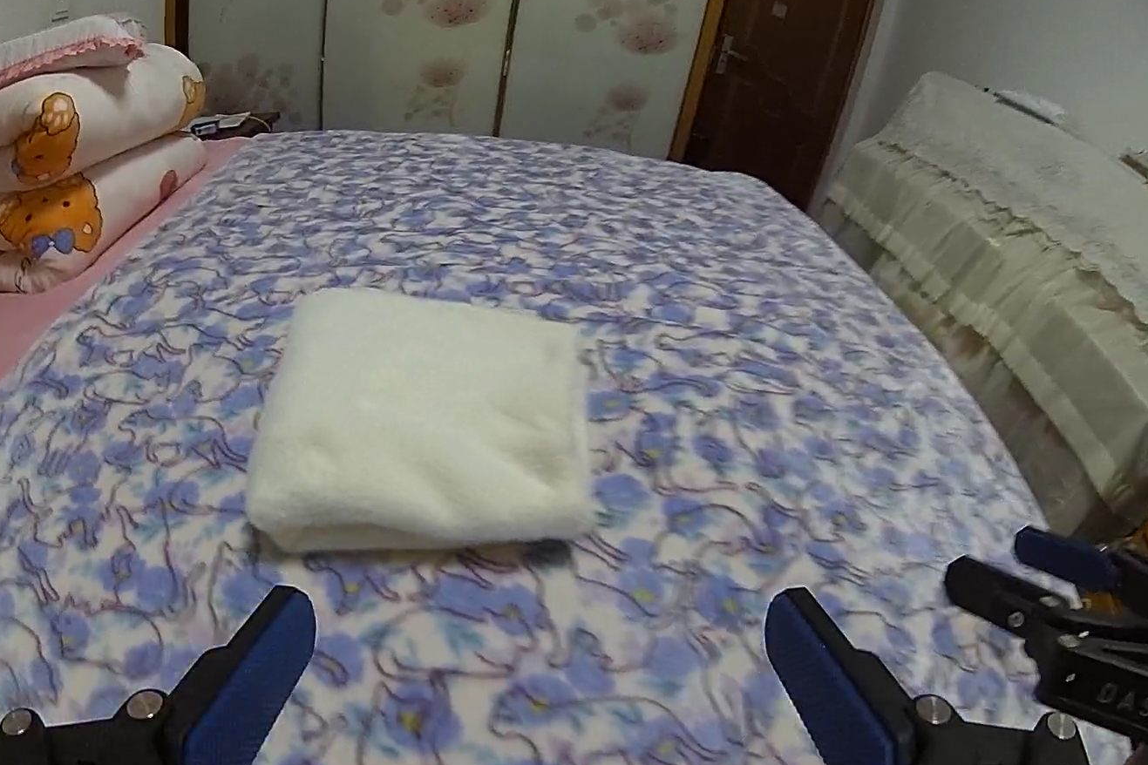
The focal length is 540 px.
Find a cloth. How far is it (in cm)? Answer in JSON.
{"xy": [413, 425], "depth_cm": 40.2}
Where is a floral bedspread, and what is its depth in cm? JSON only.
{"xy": [534, 759], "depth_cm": 30.4}
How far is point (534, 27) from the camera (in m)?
1.528
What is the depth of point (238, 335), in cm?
56.1
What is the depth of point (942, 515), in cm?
50.2
